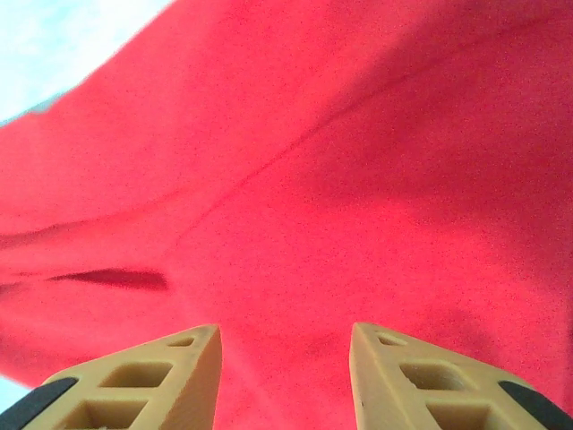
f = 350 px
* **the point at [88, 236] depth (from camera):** 234 mm
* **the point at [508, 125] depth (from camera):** 118 mm
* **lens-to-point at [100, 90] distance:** 211 mm
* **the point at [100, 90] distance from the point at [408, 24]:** 177 mm
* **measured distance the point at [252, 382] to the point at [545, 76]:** 185 mm
